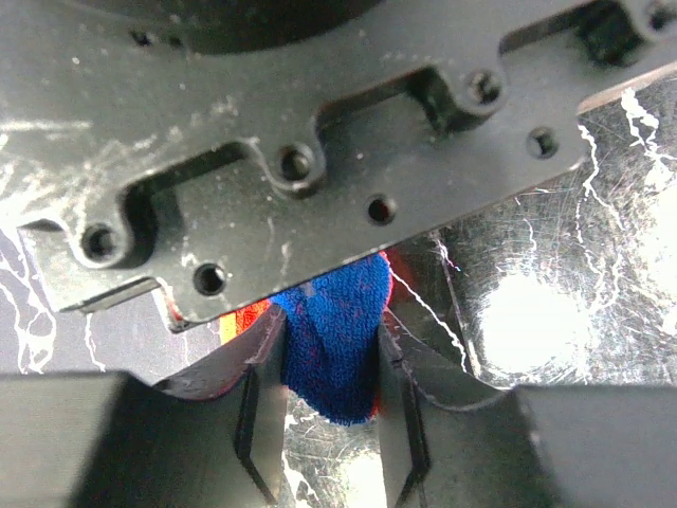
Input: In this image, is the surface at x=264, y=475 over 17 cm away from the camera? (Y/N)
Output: N
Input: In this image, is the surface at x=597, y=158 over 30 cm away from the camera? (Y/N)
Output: N
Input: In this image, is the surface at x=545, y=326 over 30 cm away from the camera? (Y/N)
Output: N
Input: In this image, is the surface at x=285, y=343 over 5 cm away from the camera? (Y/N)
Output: Y
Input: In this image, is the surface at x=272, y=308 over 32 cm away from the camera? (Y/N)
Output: N
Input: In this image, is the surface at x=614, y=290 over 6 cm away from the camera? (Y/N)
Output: Y
